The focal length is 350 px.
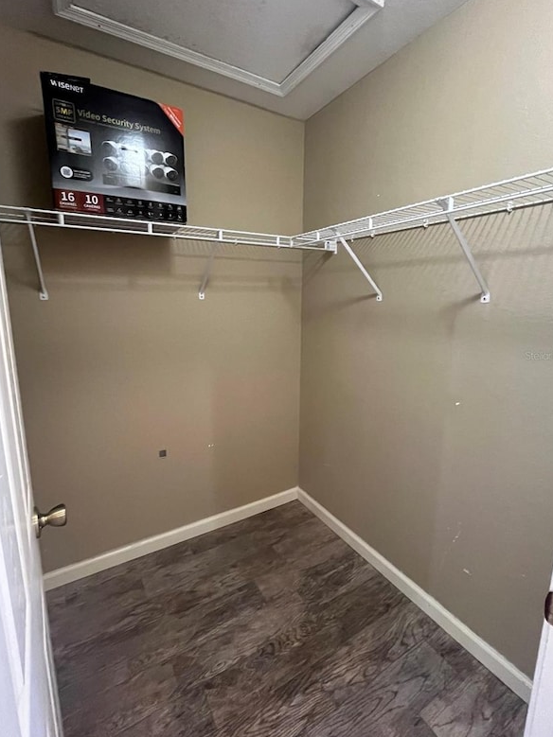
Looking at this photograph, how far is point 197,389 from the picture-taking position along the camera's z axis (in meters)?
2.03

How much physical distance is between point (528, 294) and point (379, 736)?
1.58m

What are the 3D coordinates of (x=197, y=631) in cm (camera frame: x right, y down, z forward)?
(-35, 116, 161)

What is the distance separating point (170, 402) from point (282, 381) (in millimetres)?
736

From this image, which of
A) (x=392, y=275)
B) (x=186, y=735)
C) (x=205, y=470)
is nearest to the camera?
(x=186, y=735)

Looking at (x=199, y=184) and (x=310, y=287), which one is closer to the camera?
(x=199, y=184)

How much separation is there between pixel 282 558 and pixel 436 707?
892 millimetres

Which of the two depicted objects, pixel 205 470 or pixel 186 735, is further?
pixel 205 470

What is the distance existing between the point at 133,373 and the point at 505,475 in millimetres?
1700

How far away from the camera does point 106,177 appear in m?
1.34

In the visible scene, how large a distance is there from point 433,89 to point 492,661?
7.50 ft

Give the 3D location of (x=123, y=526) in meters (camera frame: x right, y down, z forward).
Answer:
(-0.84, 0.86, 1.95)

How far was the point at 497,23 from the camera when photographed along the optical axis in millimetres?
1175

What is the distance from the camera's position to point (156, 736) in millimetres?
1248

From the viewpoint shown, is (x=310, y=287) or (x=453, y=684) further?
(x=310, y=287)

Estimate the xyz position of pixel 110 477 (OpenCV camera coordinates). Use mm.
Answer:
(-874, 569, 1866)

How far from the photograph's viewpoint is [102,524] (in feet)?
6.20

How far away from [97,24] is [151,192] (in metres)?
0.64

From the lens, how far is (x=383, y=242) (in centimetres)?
169

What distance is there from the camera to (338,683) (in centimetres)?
141

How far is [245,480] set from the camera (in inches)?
91.5

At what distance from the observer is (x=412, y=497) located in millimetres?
1718

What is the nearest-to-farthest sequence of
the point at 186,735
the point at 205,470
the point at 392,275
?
the point at 186,735 < the point at 392,275 < the point at 205,470
